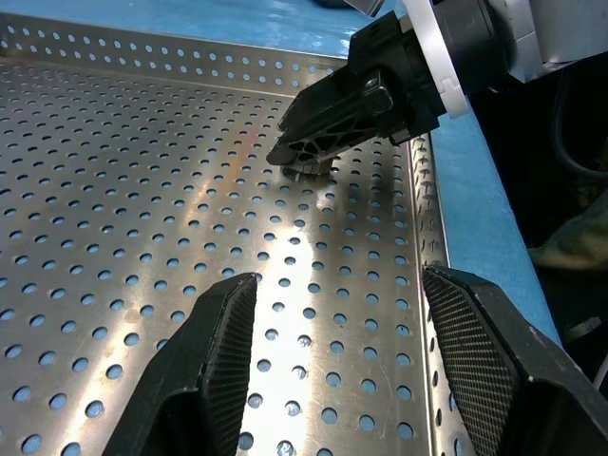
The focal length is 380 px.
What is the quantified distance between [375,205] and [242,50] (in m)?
0.182

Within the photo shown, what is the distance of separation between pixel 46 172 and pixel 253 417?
0.658ft

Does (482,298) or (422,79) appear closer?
(482,298)

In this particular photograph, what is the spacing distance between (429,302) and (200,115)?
0.811 ft

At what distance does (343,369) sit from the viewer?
0.156 meters

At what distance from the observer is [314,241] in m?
0.206

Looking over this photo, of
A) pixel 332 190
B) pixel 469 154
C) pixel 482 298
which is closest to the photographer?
pixel 482 298

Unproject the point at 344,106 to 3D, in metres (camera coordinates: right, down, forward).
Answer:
(0.020, -0.063, 0.189)

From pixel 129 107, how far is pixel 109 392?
9.09 inches

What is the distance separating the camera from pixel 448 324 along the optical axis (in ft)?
0.290

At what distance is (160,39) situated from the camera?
0.312 m

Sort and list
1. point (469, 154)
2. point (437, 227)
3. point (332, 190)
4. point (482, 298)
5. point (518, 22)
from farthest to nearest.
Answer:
point (469, 154) → point (332, 190) → point (437, 227) → point (518, 22) → point (482, 298)

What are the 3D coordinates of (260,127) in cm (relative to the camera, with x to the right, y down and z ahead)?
(-3.3, -7.9, 28.5)

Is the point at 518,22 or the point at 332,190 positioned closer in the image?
the point at 518,22

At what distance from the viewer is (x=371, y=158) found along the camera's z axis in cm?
26.7

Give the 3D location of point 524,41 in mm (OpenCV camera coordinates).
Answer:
(95, -82, 159)

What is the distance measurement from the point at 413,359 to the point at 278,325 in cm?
6.1

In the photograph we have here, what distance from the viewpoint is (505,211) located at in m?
0.252

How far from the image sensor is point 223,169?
0.244 meters

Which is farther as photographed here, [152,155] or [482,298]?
[152,155]

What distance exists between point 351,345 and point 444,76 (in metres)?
0.125

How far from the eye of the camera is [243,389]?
8.5 cm

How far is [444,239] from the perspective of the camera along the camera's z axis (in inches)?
7.37
